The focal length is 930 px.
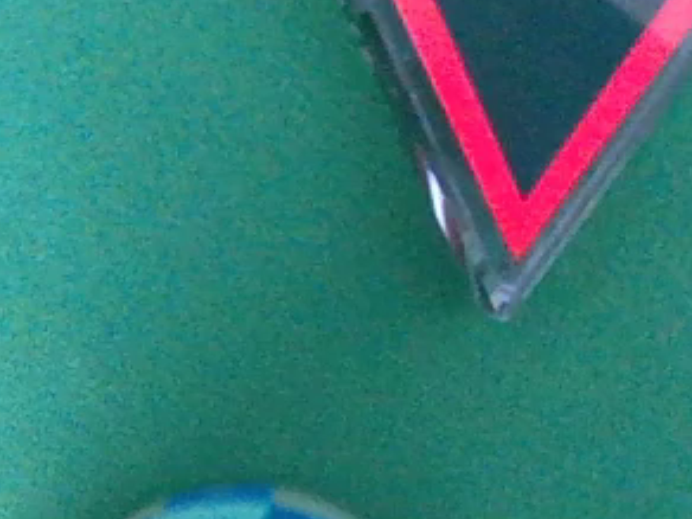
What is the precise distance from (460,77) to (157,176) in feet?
0.10

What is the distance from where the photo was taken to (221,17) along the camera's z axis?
0.09m

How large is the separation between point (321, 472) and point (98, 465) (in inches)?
0.88

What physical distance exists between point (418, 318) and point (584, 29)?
0.03 metres

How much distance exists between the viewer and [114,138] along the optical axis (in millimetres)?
88

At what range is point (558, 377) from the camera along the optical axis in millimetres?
92

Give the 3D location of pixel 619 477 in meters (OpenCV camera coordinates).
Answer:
(0.027, 0.022, 0.094)

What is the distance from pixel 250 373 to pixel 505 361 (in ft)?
0.08

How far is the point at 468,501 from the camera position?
0.09m

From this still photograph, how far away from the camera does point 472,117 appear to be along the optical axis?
80mm

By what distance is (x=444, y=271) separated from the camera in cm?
9.1

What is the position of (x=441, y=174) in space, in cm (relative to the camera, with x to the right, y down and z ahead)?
(0.8, -0.7, 8.2)

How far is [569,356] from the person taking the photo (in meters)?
0.09

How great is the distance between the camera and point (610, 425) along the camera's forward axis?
9.3 centimetres

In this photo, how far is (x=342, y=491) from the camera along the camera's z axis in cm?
9.2

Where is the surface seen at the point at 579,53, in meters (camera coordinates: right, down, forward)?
(0.019, -0.017, 0.080)

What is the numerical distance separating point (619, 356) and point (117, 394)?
0.05 m

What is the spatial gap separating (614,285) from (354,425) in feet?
0.09
